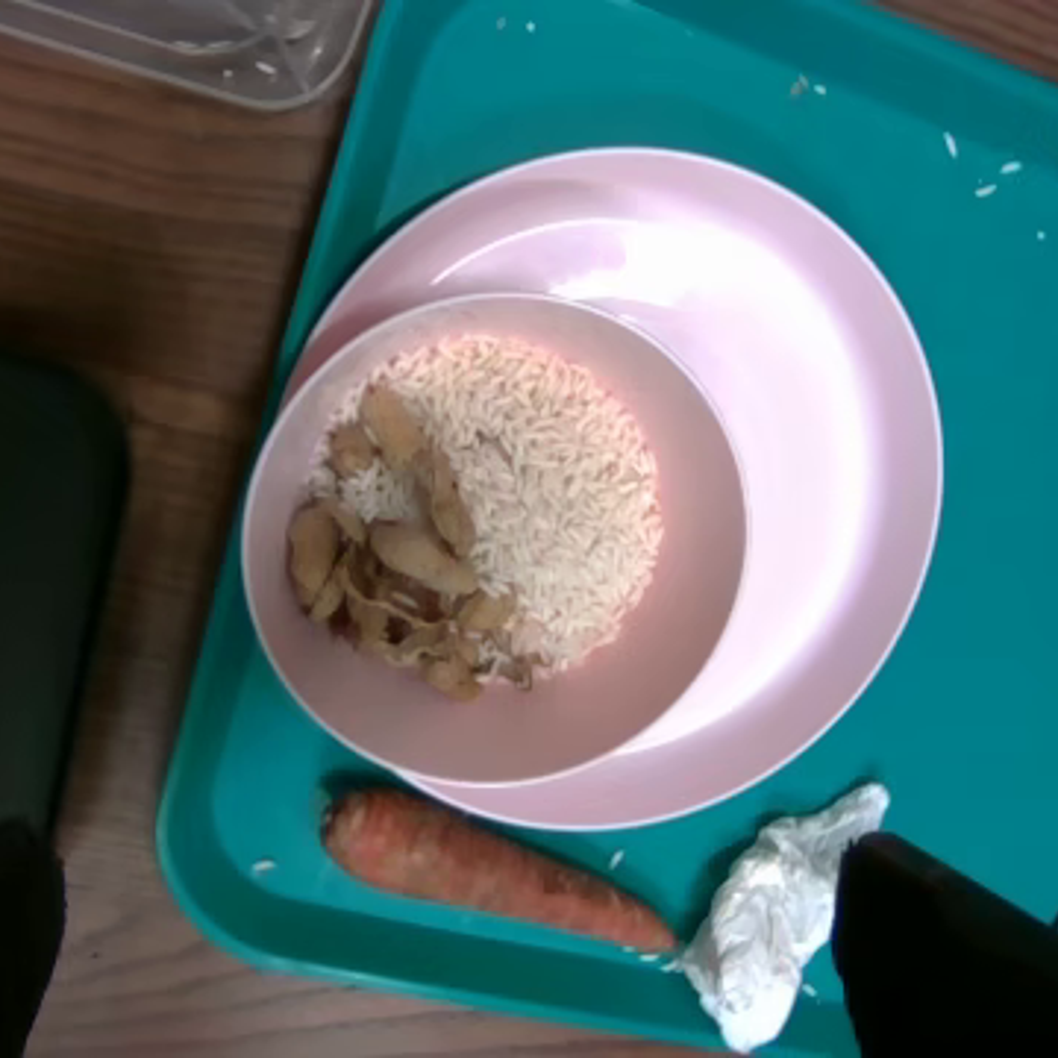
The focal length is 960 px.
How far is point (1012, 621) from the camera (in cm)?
30.4
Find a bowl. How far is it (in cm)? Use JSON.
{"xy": [518, 736], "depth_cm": 25.1}
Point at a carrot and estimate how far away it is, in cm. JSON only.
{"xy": [407, 847], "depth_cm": 26.6}
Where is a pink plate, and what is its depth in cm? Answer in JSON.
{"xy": [648, 233], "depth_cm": 25.4}
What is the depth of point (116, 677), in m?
0.27
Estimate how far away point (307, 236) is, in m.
0.25
